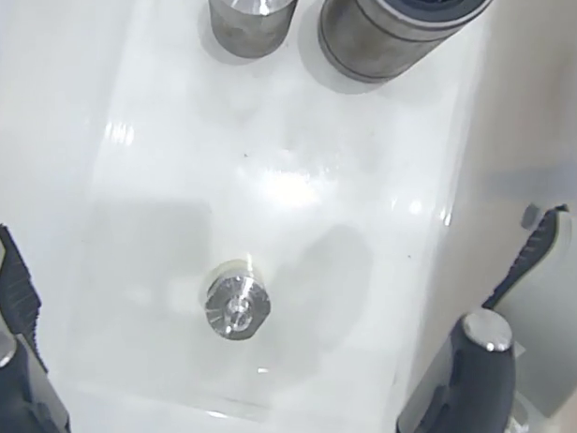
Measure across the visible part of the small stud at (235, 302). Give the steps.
Actual size ≈ 2.9 cm
Opposite edges: (218, 268), (252, 336)
Size in pixels = √((252 - 218)² + (336 - 268)²) = 76 px
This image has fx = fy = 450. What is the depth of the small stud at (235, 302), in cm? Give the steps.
Distance = focal length × actual size / size in pixels = 450 × 2.9 / 76 = 17.2 cm
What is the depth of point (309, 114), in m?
0.217
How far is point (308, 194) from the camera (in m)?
0.217
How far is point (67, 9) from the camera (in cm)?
16.6
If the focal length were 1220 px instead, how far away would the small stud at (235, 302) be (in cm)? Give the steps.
Distance = focal length × actual size / size in pixels = 1220 × 2.9 / 76 = 46.6 cm
